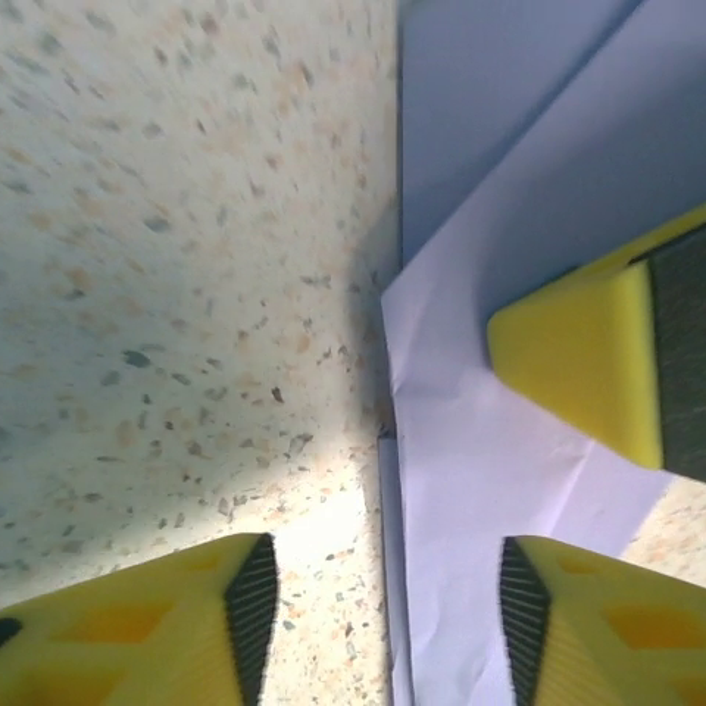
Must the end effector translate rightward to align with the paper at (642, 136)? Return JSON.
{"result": true}
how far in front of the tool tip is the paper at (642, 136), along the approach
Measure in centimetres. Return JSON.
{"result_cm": 9.9}
